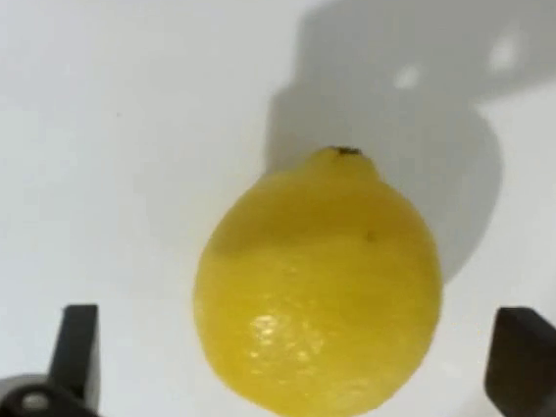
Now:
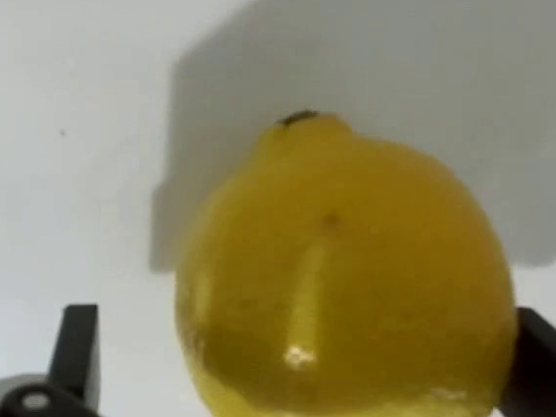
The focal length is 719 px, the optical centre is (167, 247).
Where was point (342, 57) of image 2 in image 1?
[345, 98]
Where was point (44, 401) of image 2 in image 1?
on the gripper
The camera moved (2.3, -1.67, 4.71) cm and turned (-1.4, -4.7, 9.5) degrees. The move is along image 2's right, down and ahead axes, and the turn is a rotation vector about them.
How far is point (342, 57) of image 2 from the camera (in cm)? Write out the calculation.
Same point in image 1: (345, 98)
Lens distortion: small
With the camera's turn undone = (345, 98) rotated by (1.4, 4.7, -9.5) degrees = (380, 43)
Parallax in x = 380 - 342 = 38 px
Pixels from centre = 380 - 167 = 213 px
Depth = (focal length * move right - pixels from centre * move ahead) / parallax = (719 * 2.3 - 213 * 4.71) / 38 = (1653.7 - 1003.23) / 38 = 650.47 / 38 = 17.1 cm
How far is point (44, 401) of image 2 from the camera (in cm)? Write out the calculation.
Same point in image 1: it moves with the camera, so can't triangulate
Estimated depth ≈ 11.4 cm
